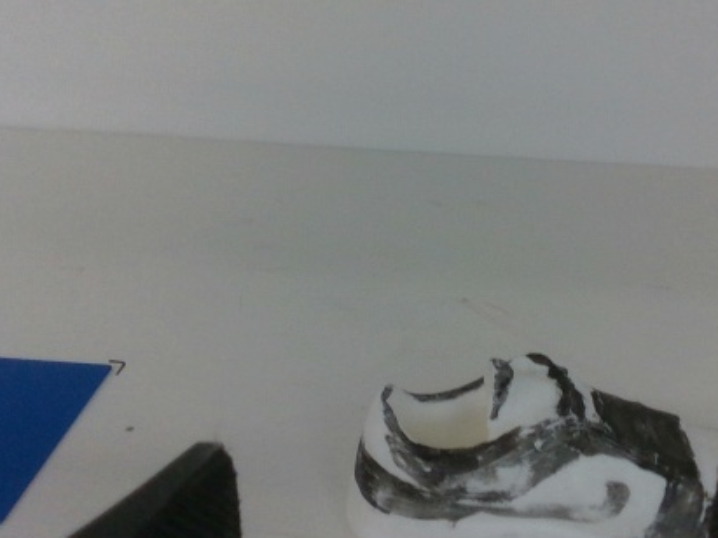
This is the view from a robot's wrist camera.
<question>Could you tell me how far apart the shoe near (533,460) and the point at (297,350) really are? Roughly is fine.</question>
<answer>183 millimetres.</answer>
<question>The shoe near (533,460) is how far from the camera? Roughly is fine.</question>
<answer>255 millimetres.</answer>
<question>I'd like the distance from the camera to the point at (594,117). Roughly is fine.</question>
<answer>599 millimetres.</answer>
